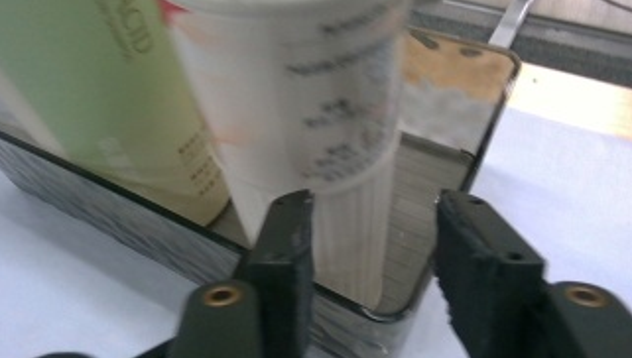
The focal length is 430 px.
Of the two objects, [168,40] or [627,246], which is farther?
[627,246]

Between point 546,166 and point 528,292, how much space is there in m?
0.21

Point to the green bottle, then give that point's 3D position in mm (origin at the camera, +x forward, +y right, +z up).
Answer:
[89,73], at (155, -79, 37)

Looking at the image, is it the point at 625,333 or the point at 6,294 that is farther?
the point at 6,294

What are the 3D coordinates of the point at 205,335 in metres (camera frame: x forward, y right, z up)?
(0.061, -0.016, -0.022)

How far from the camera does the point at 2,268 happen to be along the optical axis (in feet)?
0.79

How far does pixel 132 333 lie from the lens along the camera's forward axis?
0.695 ft

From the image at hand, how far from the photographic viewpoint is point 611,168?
25.1 centimetres

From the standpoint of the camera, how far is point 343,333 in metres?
0.16

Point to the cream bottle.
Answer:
[316, 91]

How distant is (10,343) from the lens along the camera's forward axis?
0.703 feet

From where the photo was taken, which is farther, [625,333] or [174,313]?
[174,313]

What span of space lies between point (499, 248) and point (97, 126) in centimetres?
15.4

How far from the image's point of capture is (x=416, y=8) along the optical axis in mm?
1514

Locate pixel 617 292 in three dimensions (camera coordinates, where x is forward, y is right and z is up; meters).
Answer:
(0.203, 0.151, -0.057)

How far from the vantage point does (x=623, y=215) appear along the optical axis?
230 mm

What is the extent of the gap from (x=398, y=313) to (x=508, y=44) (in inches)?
55.23

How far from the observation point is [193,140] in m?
0.20

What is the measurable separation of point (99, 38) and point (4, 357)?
0.17 meters
